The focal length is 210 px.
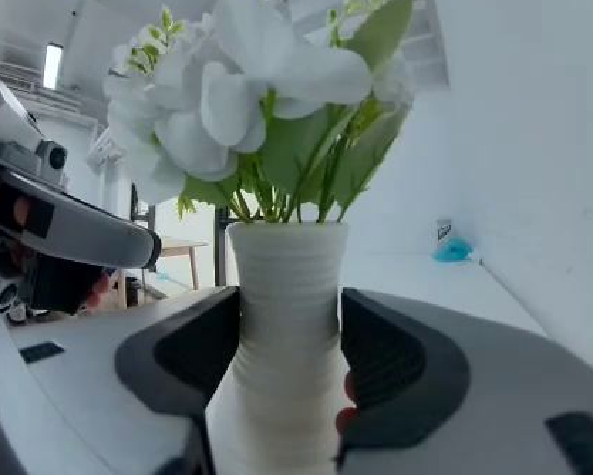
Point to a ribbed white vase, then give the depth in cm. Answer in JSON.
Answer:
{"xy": [285, 353], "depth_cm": 9.8}

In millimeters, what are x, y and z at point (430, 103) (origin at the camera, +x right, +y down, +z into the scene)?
(611, -566, 738)

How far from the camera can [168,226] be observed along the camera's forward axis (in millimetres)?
2242

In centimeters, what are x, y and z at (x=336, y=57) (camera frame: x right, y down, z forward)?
(1.5, -6.1, 5.7)

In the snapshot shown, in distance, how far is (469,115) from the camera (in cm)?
55.4

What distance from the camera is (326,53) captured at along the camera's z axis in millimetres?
56

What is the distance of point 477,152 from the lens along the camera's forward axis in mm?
565

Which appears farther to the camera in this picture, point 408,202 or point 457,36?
point 408,202

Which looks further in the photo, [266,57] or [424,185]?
[424,185]

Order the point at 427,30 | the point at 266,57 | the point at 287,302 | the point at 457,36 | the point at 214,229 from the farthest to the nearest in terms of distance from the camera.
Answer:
the point at 214,229
the point at 427,30
the point at 457,36
the point at 287,302
the point at 266,57

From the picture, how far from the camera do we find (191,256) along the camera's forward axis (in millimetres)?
1492

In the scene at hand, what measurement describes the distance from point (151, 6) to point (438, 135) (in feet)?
8.648

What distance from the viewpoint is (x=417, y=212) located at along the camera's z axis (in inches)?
34.24

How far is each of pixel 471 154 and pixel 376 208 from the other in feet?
1.523

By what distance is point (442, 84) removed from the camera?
686 millimetres

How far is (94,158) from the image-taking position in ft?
8.288

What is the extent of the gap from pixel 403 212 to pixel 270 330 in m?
0.950

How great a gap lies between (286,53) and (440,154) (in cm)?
98.8
